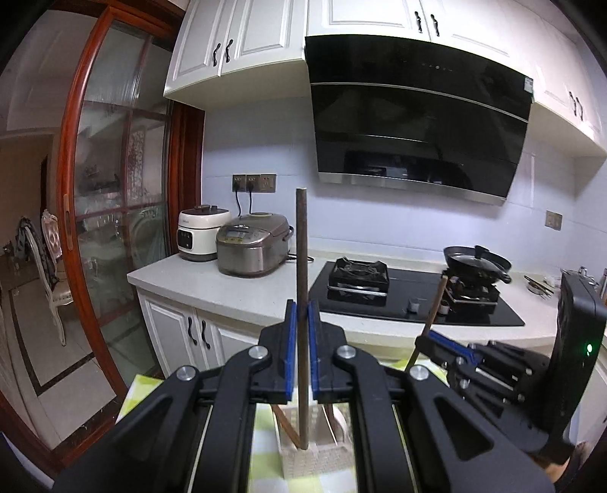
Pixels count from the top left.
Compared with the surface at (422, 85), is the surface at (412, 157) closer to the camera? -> No
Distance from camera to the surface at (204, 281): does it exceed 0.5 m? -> Yes
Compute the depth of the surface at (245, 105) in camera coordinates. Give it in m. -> 1.091 m
